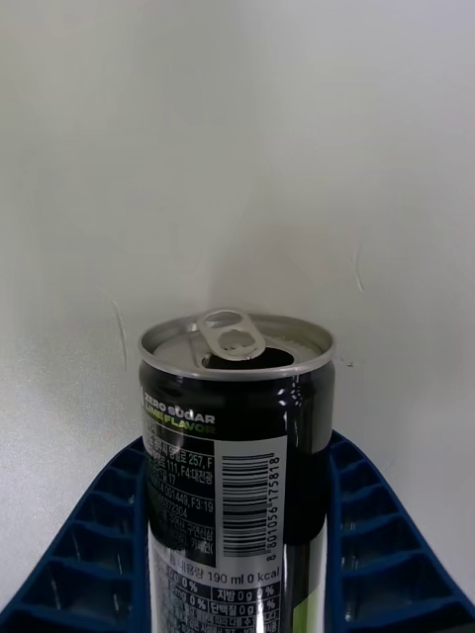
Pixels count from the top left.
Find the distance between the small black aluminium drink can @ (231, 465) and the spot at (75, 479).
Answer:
Roughly 9.2 cm in a straight line.
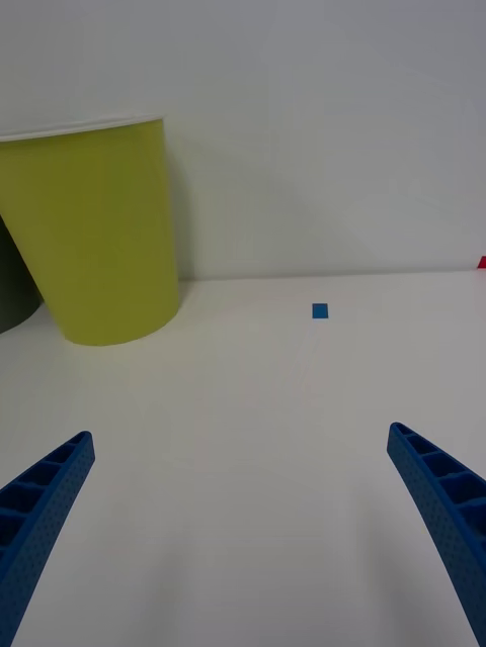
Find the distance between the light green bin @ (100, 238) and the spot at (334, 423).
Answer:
Roughly 28.2 cm in a straight line.
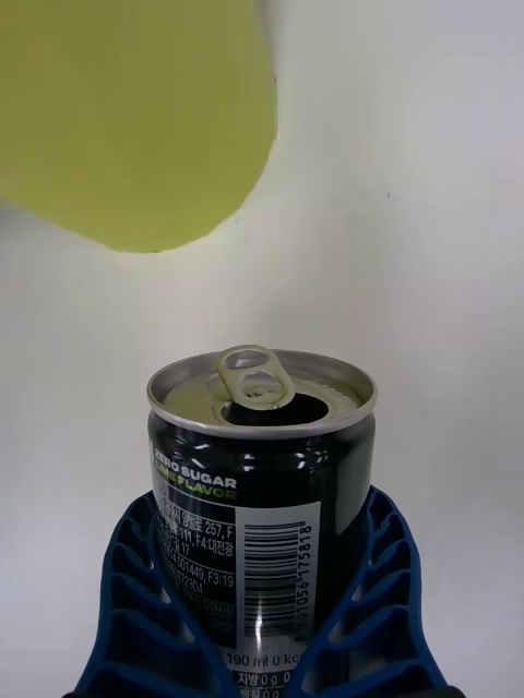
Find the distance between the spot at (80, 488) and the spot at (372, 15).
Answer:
Roughly 33.1 cm in a straight line.
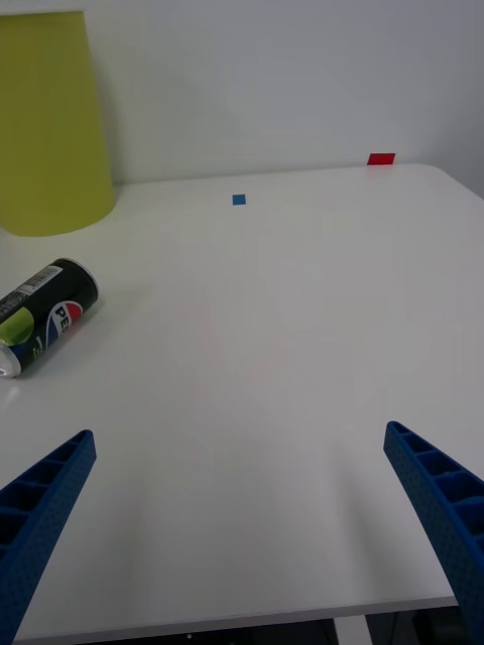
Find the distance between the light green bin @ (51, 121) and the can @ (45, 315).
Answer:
Roughly 25.4 cm in a straight line.
